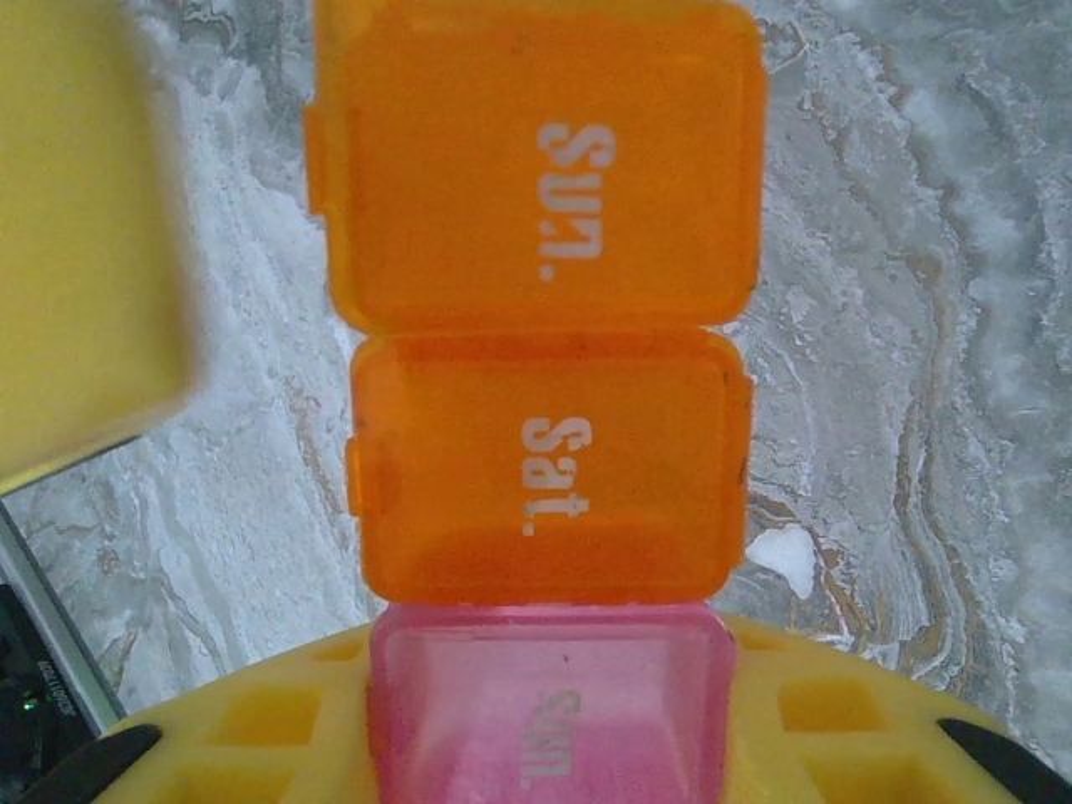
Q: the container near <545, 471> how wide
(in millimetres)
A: about 27 millimetres
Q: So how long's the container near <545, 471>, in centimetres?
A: about 4.0 centimetres
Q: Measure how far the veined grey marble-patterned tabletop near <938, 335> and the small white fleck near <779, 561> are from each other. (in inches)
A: about 3.1 inches
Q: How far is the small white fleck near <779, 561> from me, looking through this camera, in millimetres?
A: about 196 millimetres
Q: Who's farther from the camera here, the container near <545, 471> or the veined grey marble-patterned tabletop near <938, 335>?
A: the veined grey marble-patterned tabletop
